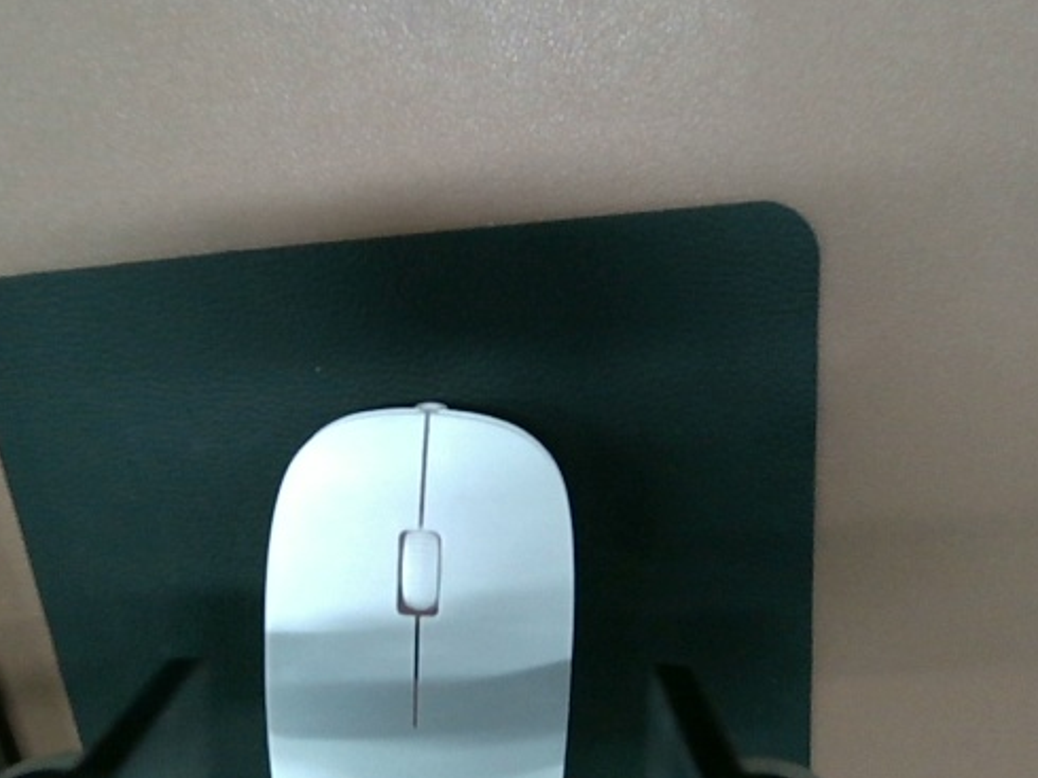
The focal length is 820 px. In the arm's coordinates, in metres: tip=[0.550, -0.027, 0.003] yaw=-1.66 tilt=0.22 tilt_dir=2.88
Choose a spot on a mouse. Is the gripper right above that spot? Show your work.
Mouse: at (418, 634)
Spot straight below the gripper: (429, 688)
Offset right in the picture ≈ -0.001 m
Offset up in the picture ≈ 0.016 m
Picture right, in the arm's axes = (cos(yaw), sin(yaw)) = (cos(-1.66), sin(-1.66)) = (-0.089, -0.996)
Picture up, in the arm's axes = (-sin(yaw), cos(yaw)) = (0.996, -0.089)
Move = offset right × picture right + offset up × picture up = -0.001 × (-0.089, -0.996) + 0.016 × (0.996, -0.089) = (0.016, 0.000) m
Goal = tip + move = (0.550, -0.027) + (0.016, 0.000) = (0.566, -0.027) m
Distance to move = √(0.016² + 0.000²) = 0.016 m
Lined up (within 0.02 m)? 0.016 < 0.02, so yes
